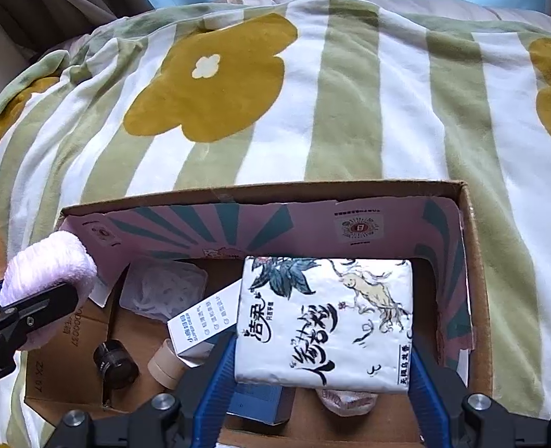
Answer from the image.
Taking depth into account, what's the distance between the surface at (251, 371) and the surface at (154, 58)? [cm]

57.3

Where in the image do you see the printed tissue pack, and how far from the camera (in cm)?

(326, 320), 10.1 centimetres

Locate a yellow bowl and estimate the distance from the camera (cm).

Not in the image

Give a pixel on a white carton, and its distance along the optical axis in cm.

(204, 320), 19.4 centimetres

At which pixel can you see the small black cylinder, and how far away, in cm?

(113, 359), 23.8 centimetres

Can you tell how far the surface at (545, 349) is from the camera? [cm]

16.0

